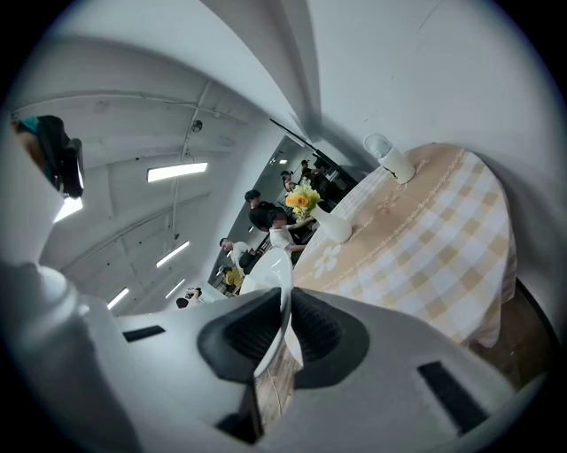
What's the camera's distance to the spot at pixel <232, 156>, in m? A rough figure will do.
=> 3.3 m.
depth of the spot at pixel <242, 191>
(in m) A rough figure will do.
=> Around 3.7 m.
Compute the depth of the spot at pixel <340, 292> in camera coordinates. (in m) A rough figure will do.
=> 0.4 m, roughly.
Could you estimate how much farther the spot at pixel <215, 229> is from the camera than the spot at pixel <361, 294>, in m? A rough figure will do.
=> The spot at pixel <215, 229> sits 4.1 m further back.
Check the photo: how much farther is the spot at pixel <191, 239> than the spot at pixel <188, 122>, in m? A rough figure will do.
=> Approximately 2.9 m.
How far apart, point to point, are the spot at pixel <191, 239> and the spot at pixel <361, 294>, in m? A rough figure will do.
=> Around 5.6 m.
